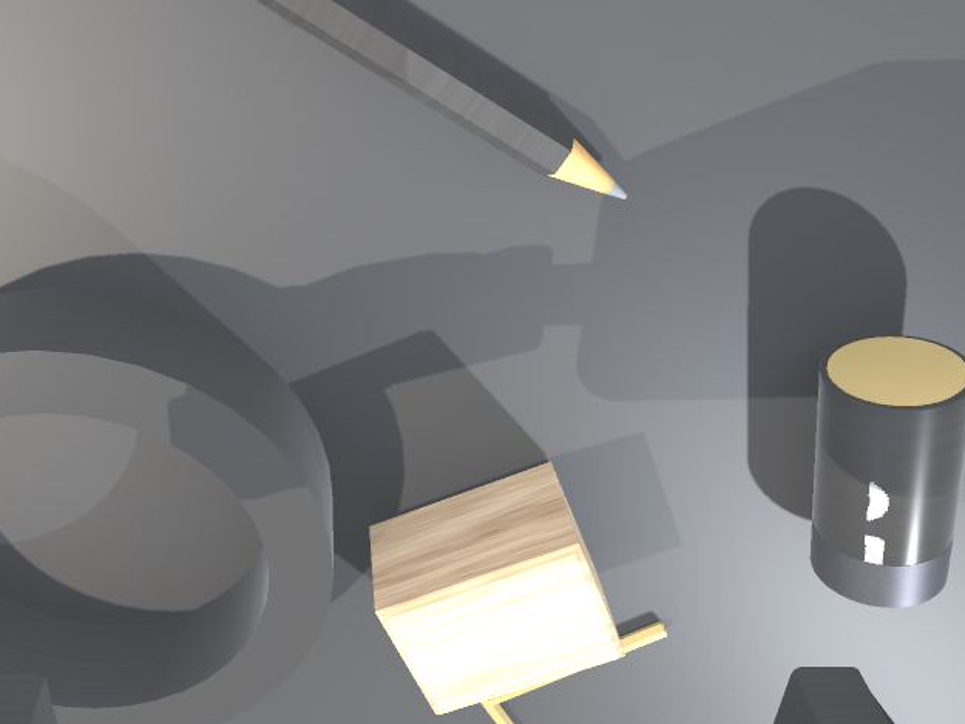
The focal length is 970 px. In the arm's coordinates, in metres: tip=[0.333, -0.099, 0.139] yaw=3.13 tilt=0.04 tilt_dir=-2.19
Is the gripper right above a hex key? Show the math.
Hex key: at (629, 644)
Where the gripper would land: (388, 434)
Error right in the image ≈ 0.059 m
Error up in the image ≈ -0.060 m
Image right, in the arm's axes = (cos(yaw), sin(yaw)) = (cos(3.13), sin(3.13)) = (-1.000, 0.012)
Image up, in the arm's axes = (-sin(yaw), cos(yaw)) = (-0.012, -1.000)
Move = error right · image right + error up · image up = 0.059 · (-1.000, 0.012) + (-0.060) · (-0.012, -1.000) = (-0.058, 0.061) m
Target = tip + move = (0.333, -0.099) + (-0.058, 0.061) = (0.275, -0.038) m
Length of the move = √((-0.058)² + 0.061²) = 0.084 m
Lined up (within 0.02 m)? 0.084 ≥ 0.02, so no
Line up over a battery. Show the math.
Battery: at (890, 466)
Where the gripper would land: (388, 434)
Error right in the image ≈ 0.092 m
Error up in the image ≈ 0.008 m (as if seen from straight overhead; perspective puts the point's pixel below the landing spot)
Image right, in the arm's axes = (cos(yaw), sin(yaw)) = (cos(3.13), sin(3.13)) = (-1.000, 0.012)
Image up, in the arm's axes = (-sin(yaw), cos(yaw)) = (-0.012, -1.000)
Move = error right · image right + error up · image up = 0.092 · (-1.000, 0.012) + 0.008 · (-0.012, -1.000) = (-0.092, -0.007) m
Target = tip + move = (0.333, -0.099) + (-0.092, -0.007) = (0.241, -0.106) m
Length of the move = √((-0.092)² + (-0.007)²) = 0.092 m
Lined up before the move (within 0.02 m)? 0.092 ≥ 0.02, so no
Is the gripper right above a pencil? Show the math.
Pencil: at (448, 87)
Where the gripper would land: (388, 434)
Error right in the image ≈ 0.008 m
Error up in the image ≈ 0.074 m
Image right, in the arm's axes = (cos(yaw), sin(yaw)) = (cos(3.13), sin(3.13)) = (-1.000, 0.012)
Image up, in the arm's axes = (-sin(yaw), cos(yaw)) = (-0.012, -1.000)
Move = error right · image right + error up · image up = 0.008 · (-1.000, 0.012) + 0.074 · (-0.012, -1.000) = (-0.009, -0.074) m
Target = tip + move = (0.333, -0.099) + (-0.009, -0.074) = (0.324, -0.173) m
Length of the move = √((-0.009)² + (-0.074)²) = 0.075 m
Lined up (within 0.02 m)? 0.075 ≥ 0.02, so no
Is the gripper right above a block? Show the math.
Block: at (491, 592)
Where the gripper would land: (388, 434)
Error right in the image ≈ 0.019 m
Error up in the image ≈ -0.018 m
Image right, in the arm's axes = (cos(yaw), sin(yaw)) = (cos(3.13), sin(3.13)) = (-1.000, 0.012)
Image up, in the arm's axes = (-sin(yaw), cos(yaw)) = (-0.012, -1.000)
Move = error right · image right + error up · image up = 0.019 · (-1.000, 0.012) + (-0.018) · (-0.012, -1.000) = (-0.019, 0.018) m
Target = tip + move = (0.333, -0.099) + (-0.019, 0.018) = (0.314, -0.081) m
Length of the move = √((-0.019)² + 0.018²) = 0.026 m
Lined up (within 0.02 m)? 0.026 ≥ 0.02, so no
